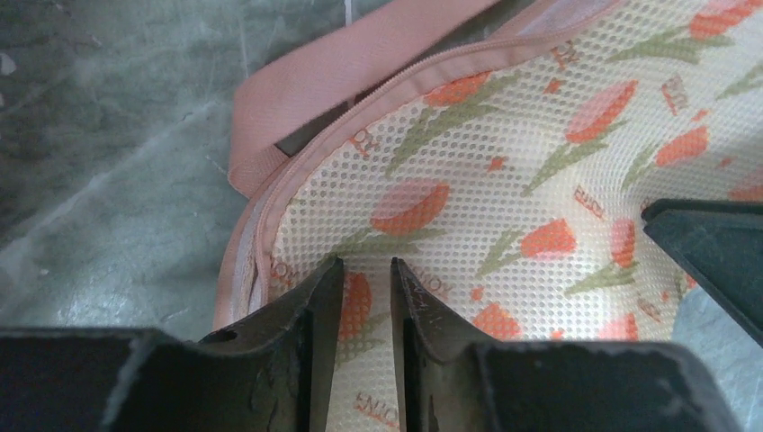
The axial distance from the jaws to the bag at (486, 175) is 1 inch.
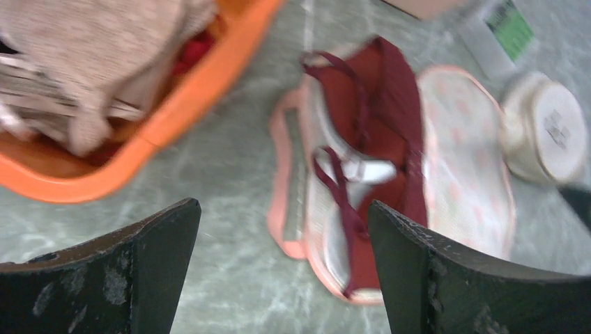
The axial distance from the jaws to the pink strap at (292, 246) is 3 inches.
